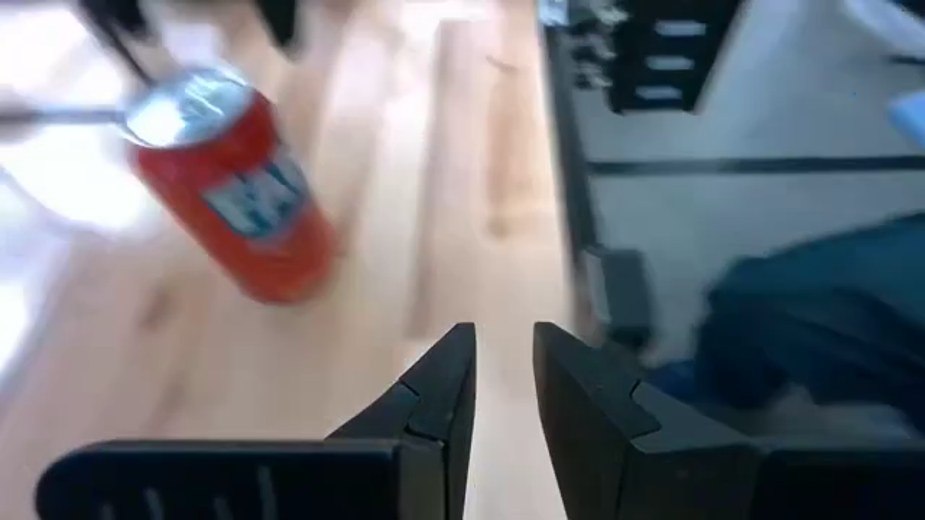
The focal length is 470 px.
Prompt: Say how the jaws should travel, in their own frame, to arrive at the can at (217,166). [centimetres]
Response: In the end effector's own frame, reaching the can at (217,166) takes a move of 11.4 cm to the left, 2.7 cm up and 10.0 cm forward.

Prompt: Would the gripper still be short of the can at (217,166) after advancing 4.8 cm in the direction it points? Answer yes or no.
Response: Yes.

